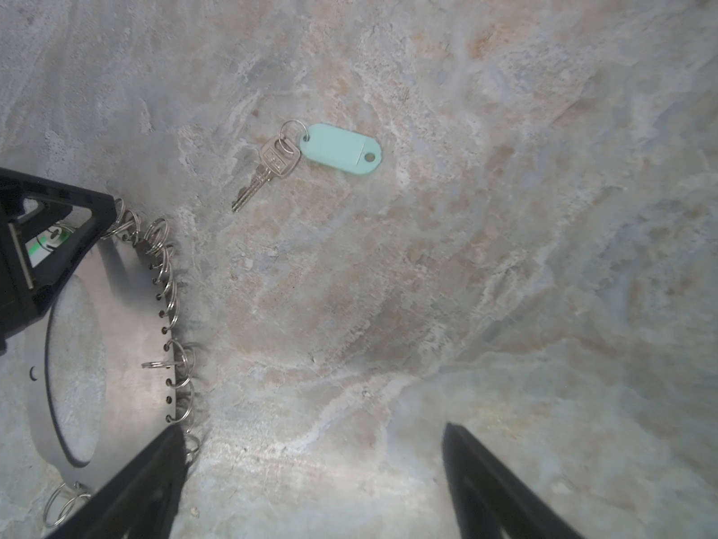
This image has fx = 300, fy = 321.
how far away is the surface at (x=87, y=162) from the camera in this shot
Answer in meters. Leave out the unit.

0.191

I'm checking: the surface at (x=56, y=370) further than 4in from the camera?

yes

